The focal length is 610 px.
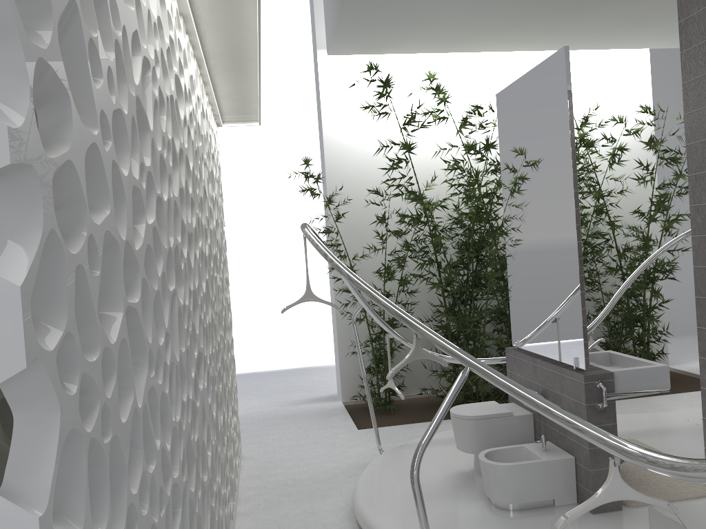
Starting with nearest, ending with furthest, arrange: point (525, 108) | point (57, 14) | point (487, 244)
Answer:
1. point (57, 14)
2. point (525, 108)
3. point (487, 244)

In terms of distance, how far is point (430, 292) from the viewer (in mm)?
7785

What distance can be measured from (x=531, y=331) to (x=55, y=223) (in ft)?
13.1

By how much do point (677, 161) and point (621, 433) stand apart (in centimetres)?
352

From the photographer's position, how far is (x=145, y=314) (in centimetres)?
167

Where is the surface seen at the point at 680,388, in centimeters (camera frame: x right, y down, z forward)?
(392, 148, 732)

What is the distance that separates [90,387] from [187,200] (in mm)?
1863

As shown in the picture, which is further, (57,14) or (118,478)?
(118,478)

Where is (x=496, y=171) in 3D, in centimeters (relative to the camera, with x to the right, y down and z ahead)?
(160, -104, 683)

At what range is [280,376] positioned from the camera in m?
9.56

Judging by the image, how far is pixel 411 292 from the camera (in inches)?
276

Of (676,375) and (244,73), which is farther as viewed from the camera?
(676,375)

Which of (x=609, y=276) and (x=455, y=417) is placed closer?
(x=455, y=417)

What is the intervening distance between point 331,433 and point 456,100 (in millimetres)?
4413

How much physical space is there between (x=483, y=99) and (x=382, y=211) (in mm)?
1975

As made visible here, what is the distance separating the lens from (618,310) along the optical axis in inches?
307

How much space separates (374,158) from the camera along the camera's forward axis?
767cm

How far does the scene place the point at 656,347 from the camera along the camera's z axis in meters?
8.26

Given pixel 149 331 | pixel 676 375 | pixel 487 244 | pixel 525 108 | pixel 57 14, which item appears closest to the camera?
pixel 57 14

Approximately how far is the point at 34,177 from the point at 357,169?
22.5 feet

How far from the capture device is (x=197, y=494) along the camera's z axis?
7.78 feet

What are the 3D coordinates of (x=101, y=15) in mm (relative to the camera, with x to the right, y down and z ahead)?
(-583, -579, 1419)

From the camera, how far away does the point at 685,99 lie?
2.65m
